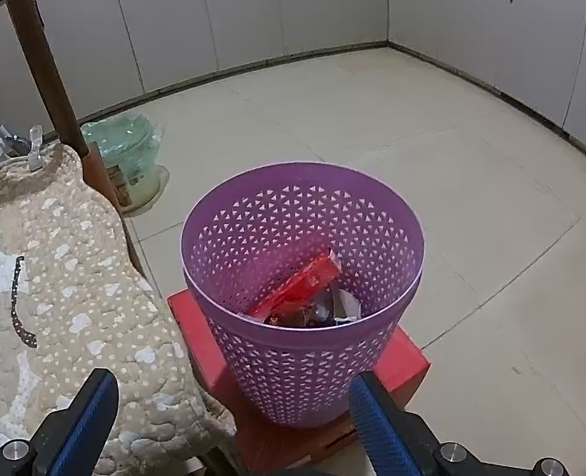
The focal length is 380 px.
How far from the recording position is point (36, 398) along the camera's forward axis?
0.613 feet

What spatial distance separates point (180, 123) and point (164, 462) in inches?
54.52

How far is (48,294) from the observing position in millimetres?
253

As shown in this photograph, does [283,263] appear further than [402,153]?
No

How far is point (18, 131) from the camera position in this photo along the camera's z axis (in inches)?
51.10

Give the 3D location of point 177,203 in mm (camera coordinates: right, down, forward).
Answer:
(-325, -101, 1033)

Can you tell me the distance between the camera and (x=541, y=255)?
87.7 centimetres

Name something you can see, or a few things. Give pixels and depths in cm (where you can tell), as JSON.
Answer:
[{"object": "red block", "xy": [408, 357], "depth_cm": 50.2}, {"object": "green plastic bag", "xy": [124, 153], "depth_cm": 88.2}, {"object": "purple mesh waste basket", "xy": [304, 232]}]

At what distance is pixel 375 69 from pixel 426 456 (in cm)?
201.6

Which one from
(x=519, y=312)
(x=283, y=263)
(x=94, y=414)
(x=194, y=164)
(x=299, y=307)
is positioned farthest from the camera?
(x=194, y=164)

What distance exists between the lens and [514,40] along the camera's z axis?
4.469 feet

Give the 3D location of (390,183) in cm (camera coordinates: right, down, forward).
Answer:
(29.1, -16.4, 108.4)

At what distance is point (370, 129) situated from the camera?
51.93 inches

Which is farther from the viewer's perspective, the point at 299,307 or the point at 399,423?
the point at 299,307

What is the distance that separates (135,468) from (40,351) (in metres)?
0.11

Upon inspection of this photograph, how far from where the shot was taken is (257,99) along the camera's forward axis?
1.52 metres

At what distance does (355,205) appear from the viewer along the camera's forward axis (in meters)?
0.40

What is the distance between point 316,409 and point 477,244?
0.72 m
